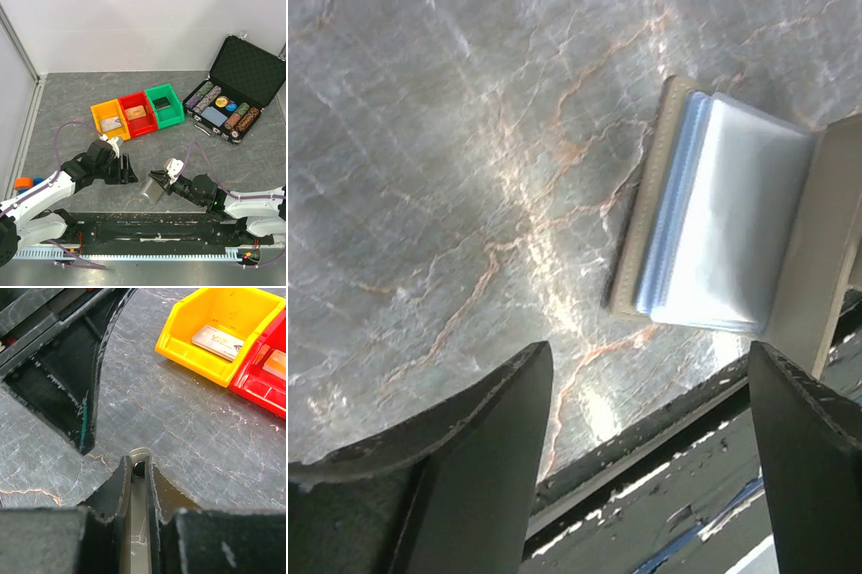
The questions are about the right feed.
1. distance from camera to the holder at [727, 227]?
a. 12.8 cm b. 22.7 cm
b
2. Distance of the spot at pixel [485, 401] relative to the holder at [727, 227]?
a. 7.5 cm b. 15.9 cm
b
3. Is the spot at pixel [485, 401] nearer to the point the photo was taken from than the spot at pixel [606, 516]?
a. Yes b. No
a
4. Less than 10 cm between the lens and the spot at pixel [570, 463]?
a. Yes b. No
b
